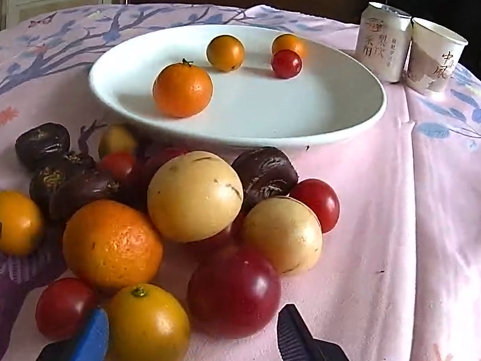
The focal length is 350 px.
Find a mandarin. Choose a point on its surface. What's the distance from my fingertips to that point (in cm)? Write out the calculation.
Where the fingertips would meet: pixel (197, 319), depth ≈ 12.9 cm
Mandarin: pixel (182, 88), depth ≈ 23.5 cm
Forward = object depth - fingertip depth = 23.5 - 12.9 = 10.6 cm
Right of the fingertips ≈ -1.0 cm
Down from the fingertips ≈ -13.3 cm
Straight-line distance = √(forward² + right² + down²) = √(10.6² + (-1.0)² + (-13.3)²) = 17.0 cm
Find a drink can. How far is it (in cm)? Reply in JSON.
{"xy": [384, 41], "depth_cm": 30.4}
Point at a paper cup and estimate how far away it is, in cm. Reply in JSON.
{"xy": [434, 54], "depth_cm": 28.2}
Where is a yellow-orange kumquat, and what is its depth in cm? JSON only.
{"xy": [148, 329], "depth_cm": 12.0}
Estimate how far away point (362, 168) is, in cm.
22.9
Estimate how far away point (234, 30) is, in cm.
35.5
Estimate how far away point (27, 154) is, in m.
0.217
